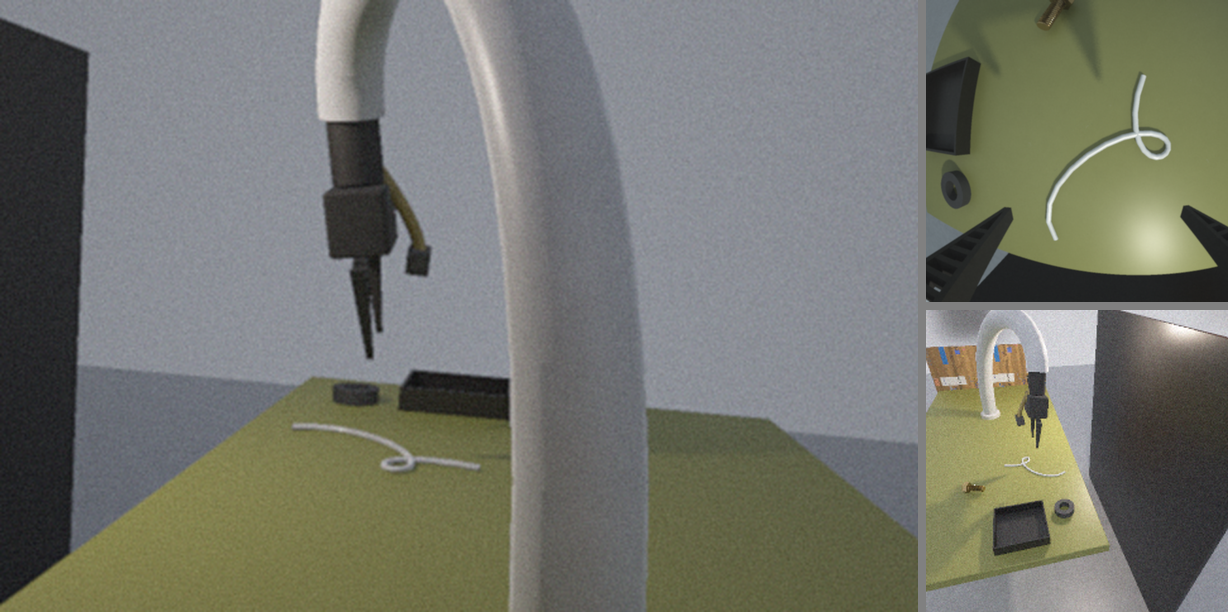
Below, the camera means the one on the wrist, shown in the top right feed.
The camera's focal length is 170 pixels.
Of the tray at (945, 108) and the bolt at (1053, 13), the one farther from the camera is the tray.
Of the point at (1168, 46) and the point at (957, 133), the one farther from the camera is the point at (957, 133).
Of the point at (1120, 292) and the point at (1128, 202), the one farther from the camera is the point at (1120, 292).
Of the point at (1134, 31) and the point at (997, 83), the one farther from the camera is the point at (997, 83).
